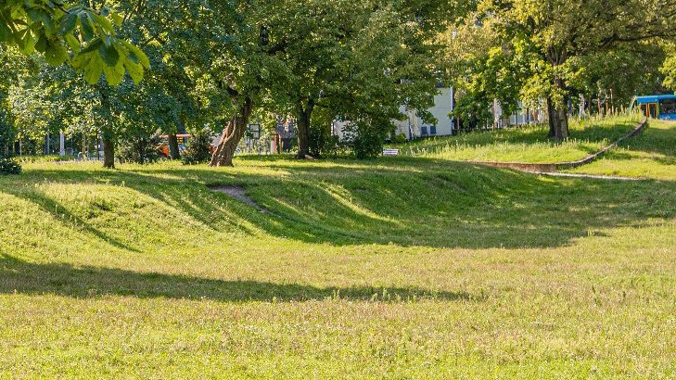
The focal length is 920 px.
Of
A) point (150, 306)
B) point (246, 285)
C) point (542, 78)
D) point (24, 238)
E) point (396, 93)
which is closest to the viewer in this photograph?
point (150, 306)

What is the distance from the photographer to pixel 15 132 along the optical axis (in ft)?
120

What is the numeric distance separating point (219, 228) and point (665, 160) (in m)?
30.7

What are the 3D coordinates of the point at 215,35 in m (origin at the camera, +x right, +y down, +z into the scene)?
(-4.01, -5.08, 29.94)

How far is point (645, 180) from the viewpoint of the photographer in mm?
44660

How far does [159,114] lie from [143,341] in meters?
17.0

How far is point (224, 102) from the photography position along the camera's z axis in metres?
32.9

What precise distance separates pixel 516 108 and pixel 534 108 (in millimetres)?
15567

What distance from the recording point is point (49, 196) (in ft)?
81.7

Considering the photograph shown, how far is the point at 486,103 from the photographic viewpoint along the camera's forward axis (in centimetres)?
6127

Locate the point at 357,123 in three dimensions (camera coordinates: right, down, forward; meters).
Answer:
(0.85, -3.26, 45.55)

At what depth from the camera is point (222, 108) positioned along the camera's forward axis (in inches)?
1290

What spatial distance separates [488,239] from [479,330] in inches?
553

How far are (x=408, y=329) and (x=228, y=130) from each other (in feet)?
82.9

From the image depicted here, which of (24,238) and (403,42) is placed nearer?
(24,238)

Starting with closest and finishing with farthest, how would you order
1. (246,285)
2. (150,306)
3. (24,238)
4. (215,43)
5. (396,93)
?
(150,306) → (246,285) → (24,238) → (215,43) → (396,93)

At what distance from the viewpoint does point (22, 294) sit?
15.9 metres

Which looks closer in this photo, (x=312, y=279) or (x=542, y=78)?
(x=312, y=279)

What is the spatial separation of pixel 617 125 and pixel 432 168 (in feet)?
73.9

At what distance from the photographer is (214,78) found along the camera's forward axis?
1340 inches

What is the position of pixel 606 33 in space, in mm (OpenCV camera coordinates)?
(13453, -8131, 49863)

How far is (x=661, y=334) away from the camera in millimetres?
14122

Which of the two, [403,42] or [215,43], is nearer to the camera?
[215,43]
